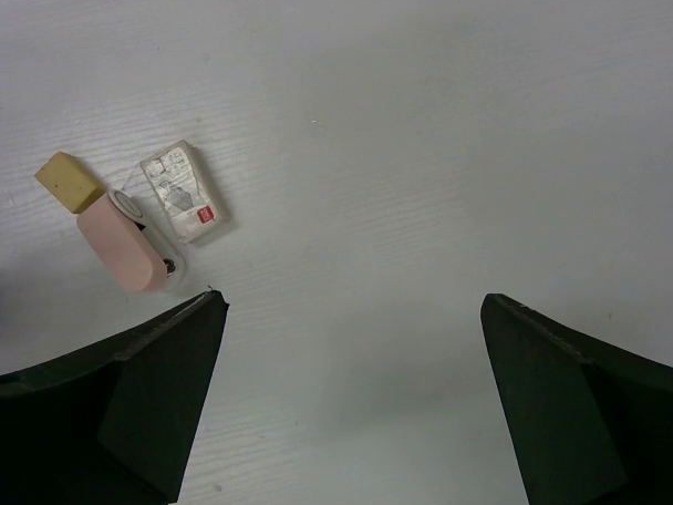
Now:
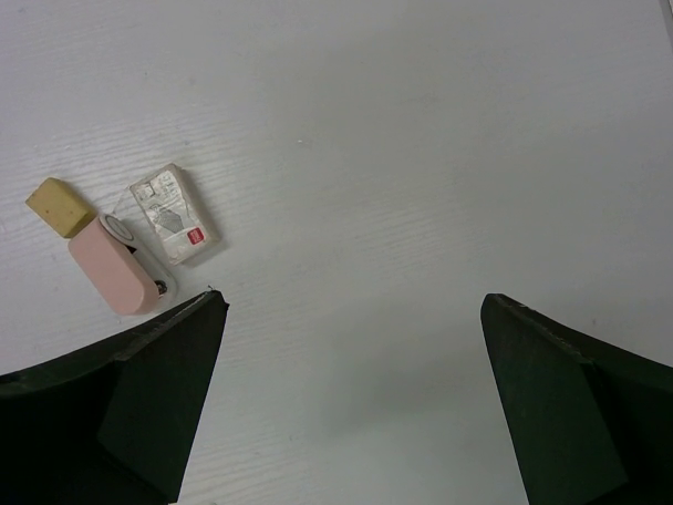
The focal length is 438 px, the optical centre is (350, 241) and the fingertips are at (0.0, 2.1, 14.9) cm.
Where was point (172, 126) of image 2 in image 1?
[183, 103]
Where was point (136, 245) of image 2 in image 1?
[145, 222]
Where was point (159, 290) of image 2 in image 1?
[168, 269]
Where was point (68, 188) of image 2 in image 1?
[77, 163]
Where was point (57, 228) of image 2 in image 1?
[66, 203]
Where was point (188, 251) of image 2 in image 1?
[197, 230]
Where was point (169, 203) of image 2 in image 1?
[180, 180]
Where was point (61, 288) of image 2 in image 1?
[69, 264]
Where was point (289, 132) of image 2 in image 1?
[302, 112]
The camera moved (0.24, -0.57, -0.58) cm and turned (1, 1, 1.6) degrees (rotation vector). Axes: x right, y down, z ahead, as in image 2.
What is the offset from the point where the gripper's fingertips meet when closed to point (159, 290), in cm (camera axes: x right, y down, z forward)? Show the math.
Same point in image 1: (168, 269)
Lens distortion: small
Without the rotation = (168, 269) rotated by (-1, -1, -1.6) degrees = (160, 282)
Shift in y = 282 - 290 = -8 px, too small to triangulate
Depth ≈ 26.3 cm
Right of the camera = (x - centre x) · depth / focal length = (159 - 350) · 26.3 / 438 = -11.5 cm
Down from the camera = (y - centre y) · depth / focal length = (290 - 241) · 26.3 / 438 = 2.9 cm
From the fingertips = (right, down, depth) - fingertips = (-11.5, 2.9, 26.3) - (0.0, 2.1, 14.9) = (-11.5, 0.8, 11.4) cm
Between the fingers? no
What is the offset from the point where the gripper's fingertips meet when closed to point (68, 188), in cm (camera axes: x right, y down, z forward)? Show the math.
Same point in image 1: (77, 163)
Lens distortion: small, but the parallax is too slight for a reliable depth
Depth ≈ 26.4 cm
Right of the camera ≈ -17.3 cm
Down from the camera ≈ -3.2 cm
From the fingertips = (right, down, depth) - fingertips = (-17.3, -3.2, 26.4) - (0.0, 2.1, 14.9) = (-17.3, -5.3, 11.5) cm
Between the fingers? no
